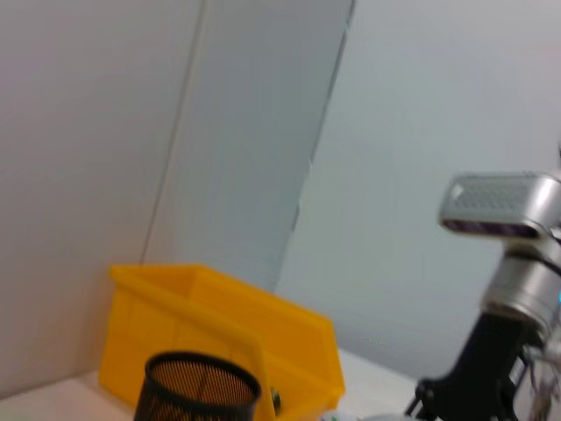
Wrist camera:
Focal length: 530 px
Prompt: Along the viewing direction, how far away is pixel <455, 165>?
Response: 88.1 cm

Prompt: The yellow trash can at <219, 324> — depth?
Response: 45.3 cm

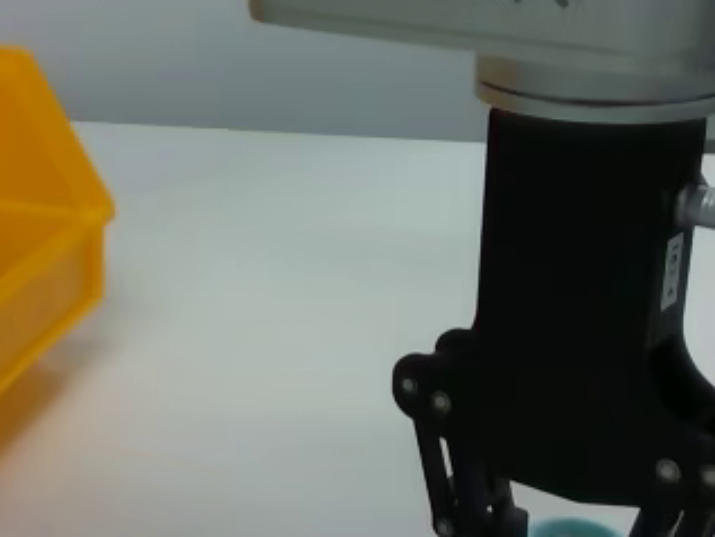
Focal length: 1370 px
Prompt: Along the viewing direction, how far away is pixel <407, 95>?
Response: 92.8 cm

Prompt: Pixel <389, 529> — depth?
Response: 43.4 cm

